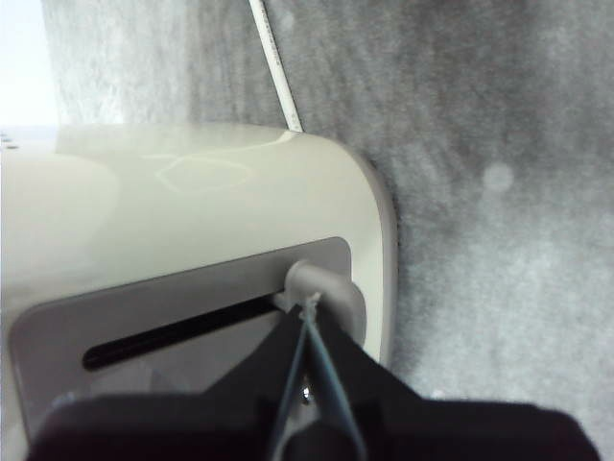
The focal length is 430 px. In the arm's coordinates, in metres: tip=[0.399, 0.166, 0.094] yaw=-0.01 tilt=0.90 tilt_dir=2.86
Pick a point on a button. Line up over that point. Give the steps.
Button: at (325, 293)
Going straight down, the gripper lands at: (362, 318)
Error right in the picture ≈ -0.007 m
Error up in the picture ≈ 0.008 m
Picture right, in the arm's axes = (cos(yaw), sin(yaw)) = (cos(-0.01), sin(-0.01)) = (1.000, -0.010)
Picture up, in the arm's axes = (-sin(yaw), cos(yaw)) = (0.010, 1.000)
Move = error right · picture right + error up · picture up = -0.007 · (1.000, -0.010) + 0.008 · (0.010, 1.000) = (-0.007, 0.008) m
Target = tip + move = (0.399, 0.166) + (-0.007, 0.008) = (0.392, 0.174) m
Length of the move = √((-0.007)² + 0.008²) = 0.011 m
Lined up before moving (within 0.02 m)? 0.011 < 0.02, so yes
